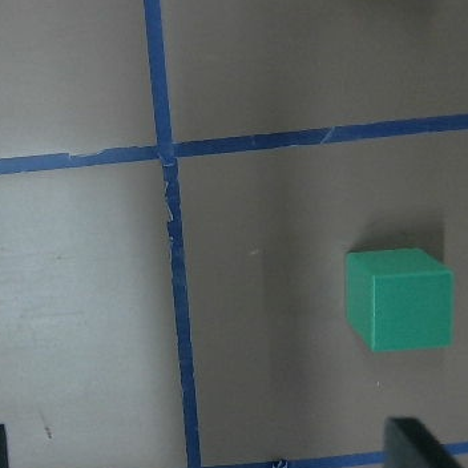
- From the camera, how far is the green block? Round it. Tell me briefly.
- About 14 inches from the camera.
- Does the green block measure less than 1.1 inches from side to side?
- Nope
